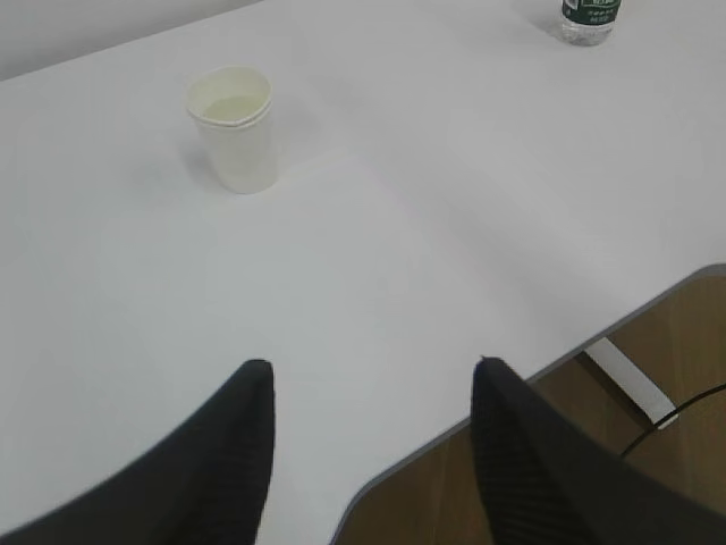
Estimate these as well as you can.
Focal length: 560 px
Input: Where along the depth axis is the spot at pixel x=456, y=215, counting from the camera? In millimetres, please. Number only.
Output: 470
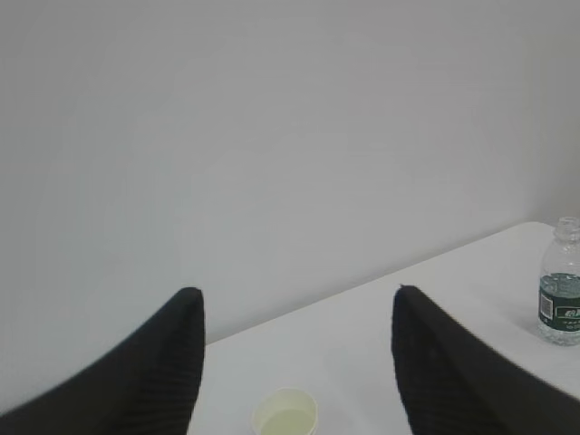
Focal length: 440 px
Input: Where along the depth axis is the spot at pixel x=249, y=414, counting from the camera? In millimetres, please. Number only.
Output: 568
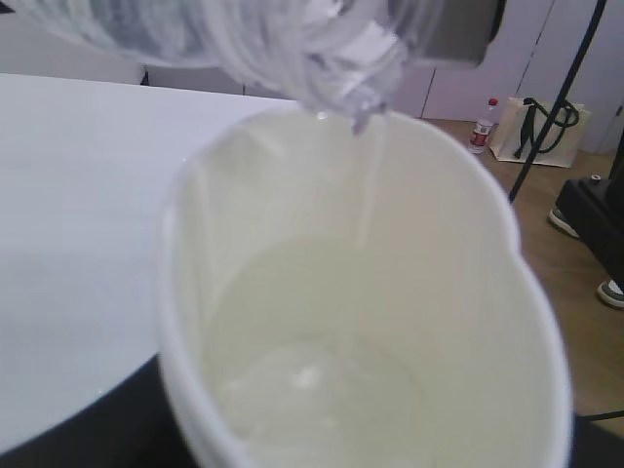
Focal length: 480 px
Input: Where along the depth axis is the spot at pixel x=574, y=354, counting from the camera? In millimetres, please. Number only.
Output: 1262
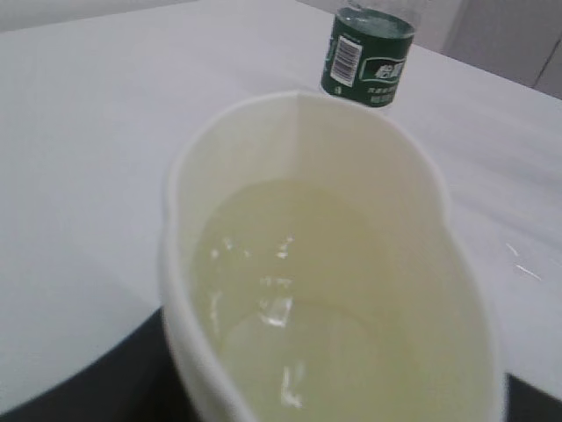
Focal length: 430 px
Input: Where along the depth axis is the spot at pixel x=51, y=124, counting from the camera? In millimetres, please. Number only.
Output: 271
